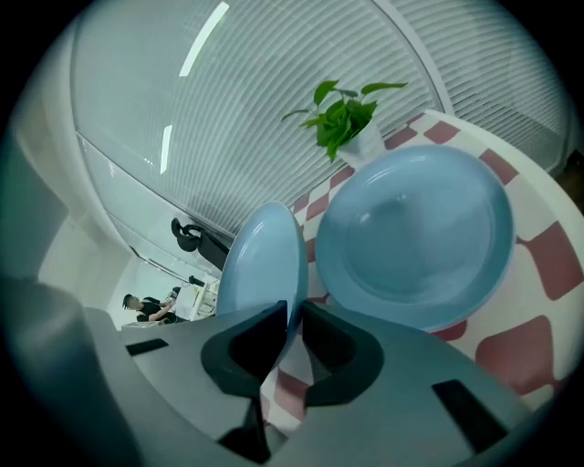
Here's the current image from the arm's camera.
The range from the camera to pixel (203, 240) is 620 mm.
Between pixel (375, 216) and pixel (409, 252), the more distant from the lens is pixel (375, 216).
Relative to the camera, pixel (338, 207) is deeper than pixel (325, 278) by 57 mm.
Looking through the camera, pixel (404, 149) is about 147 mm away.
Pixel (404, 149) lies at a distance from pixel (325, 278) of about 219 mm.
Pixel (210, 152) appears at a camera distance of 422 mm.
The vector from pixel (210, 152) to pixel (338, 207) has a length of 506 mm.
